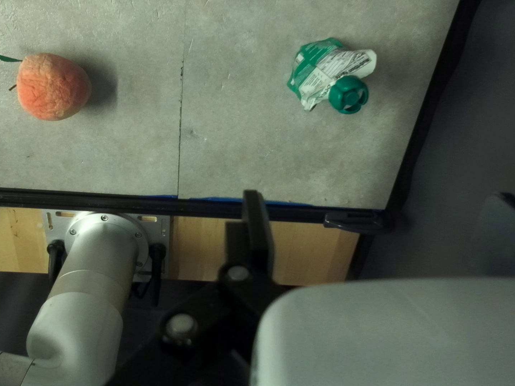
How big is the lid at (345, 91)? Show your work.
Physical size ~ 3.1 cm
Opposite edges: (335, 83), (361, 106)
Size in pixels = sqrt((361 - 335)**2 + (106 - 83)**2) = 35 px
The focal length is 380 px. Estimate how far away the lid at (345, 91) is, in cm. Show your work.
Distance = focal length * physical size / size in pixels = 380 * 3.1 / 35 = 33.7 cm
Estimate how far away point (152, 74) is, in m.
0.466
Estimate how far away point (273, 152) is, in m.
0.518
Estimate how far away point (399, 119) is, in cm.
49.5
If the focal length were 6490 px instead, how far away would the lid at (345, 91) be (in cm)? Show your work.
Distance = focal length * physical size / size in pixels = 6490 * 3.1 / 35 = 574.8 cm
